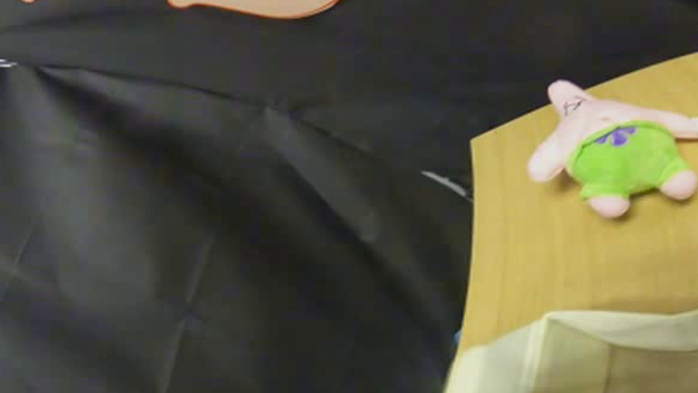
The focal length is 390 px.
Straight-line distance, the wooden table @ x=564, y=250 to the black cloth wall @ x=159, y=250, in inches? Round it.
My estimate is 23 inches.

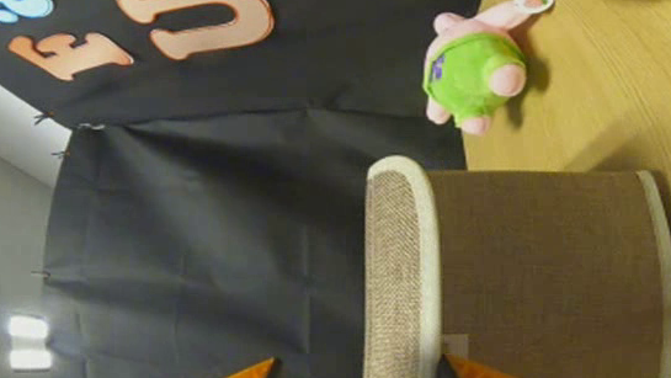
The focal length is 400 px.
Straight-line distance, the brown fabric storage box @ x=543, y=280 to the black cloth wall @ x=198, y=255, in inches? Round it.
My estimate is 33 inches.

